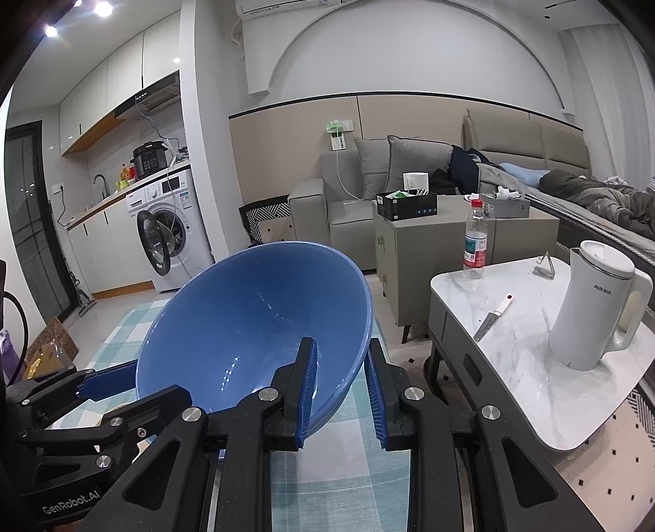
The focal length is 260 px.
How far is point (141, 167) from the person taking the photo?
1.407 metres

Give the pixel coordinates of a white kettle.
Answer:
(598, 308)

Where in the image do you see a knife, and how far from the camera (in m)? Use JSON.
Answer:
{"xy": [492, 316], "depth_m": 0.487}

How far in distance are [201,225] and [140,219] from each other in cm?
47.3

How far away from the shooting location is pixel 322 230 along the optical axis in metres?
1.361

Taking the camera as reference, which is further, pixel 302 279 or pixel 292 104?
pixel 292 104

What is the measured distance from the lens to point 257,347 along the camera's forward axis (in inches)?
7.74

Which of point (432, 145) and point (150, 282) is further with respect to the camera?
point (150, 282)

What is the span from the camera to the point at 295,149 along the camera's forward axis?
73.30 inches

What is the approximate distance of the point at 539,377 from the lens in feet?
1.017

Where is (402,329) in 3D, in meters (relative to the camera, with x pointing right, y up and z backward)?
(0.320, -0.268, -1.031)

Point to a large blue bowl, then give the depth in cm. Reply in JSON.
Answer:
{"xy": [252, 328], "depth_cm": 20.2}

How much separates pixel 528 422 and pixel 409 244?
1.922 feet

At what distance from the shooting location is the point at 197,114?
4.135 ft

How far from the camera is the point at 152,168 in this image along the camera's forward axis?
1449 mm

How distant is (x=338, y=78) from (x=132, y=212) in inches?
73.61

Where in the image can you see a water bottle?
(475,241)

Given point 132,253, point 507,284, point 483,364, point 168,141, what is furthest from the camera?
point 132,253

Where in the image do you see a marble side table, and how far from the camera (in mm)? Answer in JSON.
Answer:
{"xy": [535, 395], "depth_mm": 280}

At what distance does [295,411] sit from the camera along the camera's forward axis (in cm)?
7.1

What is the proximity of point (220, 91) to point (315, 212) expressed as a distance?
53.87 inches

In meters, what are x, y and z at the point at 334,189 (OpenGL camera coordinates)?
(0.048, 0.572, -1.860)
